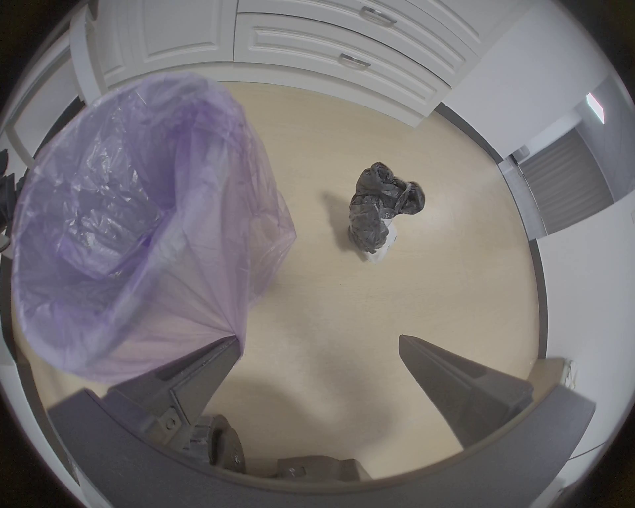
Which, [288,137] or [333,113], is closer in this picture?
[288,137]

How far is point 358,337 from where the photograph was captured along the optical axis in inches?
11.99

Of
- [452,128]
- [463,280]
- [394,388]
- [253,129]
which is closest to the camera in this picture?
[394,388]

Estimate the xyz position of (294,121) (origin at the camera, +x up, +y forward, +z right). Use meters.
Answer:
(0.384, 0.419, -0.067)

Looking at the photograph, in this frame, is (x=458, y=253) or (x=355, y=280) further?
(x=458, y=253)

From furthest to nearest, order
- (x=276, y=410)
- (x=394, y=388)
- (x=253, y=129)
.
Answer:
(x=253, y=129) > (x=394, y=388) > (x=276, y=410)

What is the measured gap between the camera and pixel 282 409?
230 millimetres

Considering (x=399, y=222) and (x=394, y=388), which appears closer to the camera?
(x=394, y=388)

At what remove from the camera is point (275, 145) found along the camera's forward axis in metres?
0.375

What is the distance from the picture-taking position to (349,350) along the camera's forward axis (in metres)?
0.293

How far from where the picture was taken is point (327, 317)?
300 mm

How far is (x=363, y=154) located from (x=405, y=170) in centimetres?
15.8

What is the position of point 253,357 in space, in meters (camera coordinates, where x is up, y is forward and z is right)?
(-0.169, 0.247, -0.105)

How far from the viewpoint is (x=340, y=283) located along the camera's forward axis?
0.325 metres

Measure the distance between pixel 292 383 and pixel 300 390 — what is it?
0.020 meters

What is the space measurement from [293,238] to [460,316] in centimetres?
52.4

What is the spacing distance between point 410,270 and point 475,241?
429 millimetres

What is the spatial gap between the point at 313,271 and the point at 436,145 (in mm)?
904

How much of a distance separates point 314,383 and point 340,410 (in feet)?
0.270

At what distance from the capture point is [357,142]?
46.2 cm

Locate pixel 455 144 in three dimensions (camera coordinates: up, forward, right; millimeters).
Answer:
(704, 793, 886)

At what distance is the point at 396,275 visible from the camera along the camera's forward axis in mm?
366

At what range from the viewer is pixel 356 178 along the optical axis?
1.353ft
